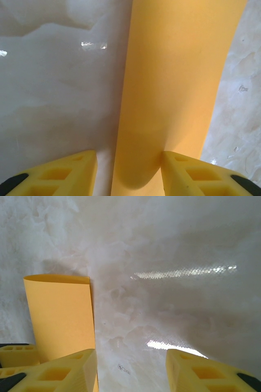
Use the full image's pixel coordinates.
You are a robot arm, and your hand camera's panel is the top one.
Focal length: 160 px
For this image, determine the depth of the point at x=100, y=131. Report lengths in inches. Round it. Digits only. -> 4
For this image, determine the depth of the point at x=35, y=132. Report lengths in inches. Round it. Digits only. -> 3
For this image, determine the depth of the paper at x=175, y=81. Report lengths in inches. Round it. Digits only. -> 3
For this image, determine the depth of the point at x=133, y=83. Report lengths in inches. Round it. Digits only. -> 3
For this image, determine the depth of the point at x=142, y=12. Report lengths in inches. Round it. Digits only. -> 3
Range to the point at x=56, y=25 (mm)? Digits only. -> 66
